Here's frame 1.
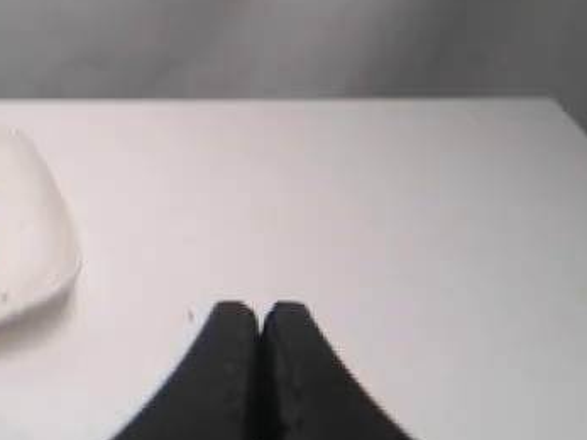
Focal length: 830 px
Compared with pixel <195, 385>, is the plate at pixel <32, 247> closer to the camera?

No

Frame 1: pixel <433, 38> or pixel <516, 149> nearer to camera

Pixel <516, 149>

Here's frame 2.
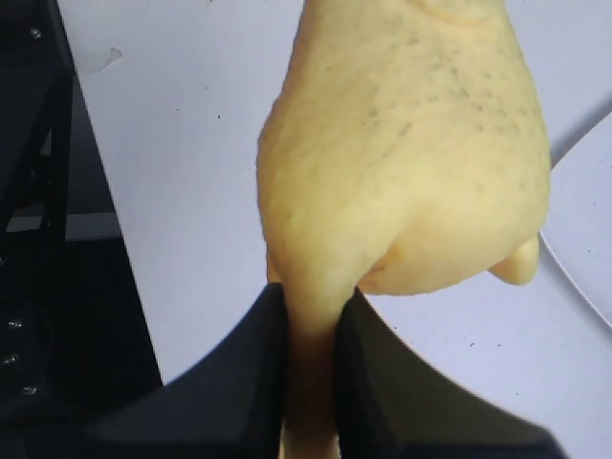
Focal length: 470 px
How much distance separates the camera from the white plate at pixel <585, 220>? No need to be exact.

0.41 meters

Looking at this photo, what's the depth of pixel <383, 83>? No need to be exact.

0.11 meters

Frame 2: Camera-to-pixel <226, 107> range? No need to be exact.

0.43 meters

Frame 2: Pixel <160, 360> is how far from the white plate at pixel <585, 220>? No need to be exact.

0.38 meters

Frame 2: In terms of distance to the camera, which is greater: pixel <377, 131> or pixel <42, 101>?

Pixel <42, 101>

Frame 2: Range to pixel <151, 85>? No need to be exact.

0.44 meters

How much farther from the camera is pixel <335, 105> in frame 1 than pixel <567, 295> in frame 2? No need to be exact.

0.29 meters

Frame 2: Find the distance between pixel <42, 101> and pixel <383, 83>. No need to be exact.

0.43 meters

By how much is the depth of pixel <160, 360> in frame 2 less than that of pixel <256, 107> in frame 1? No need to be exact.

0.29 meters

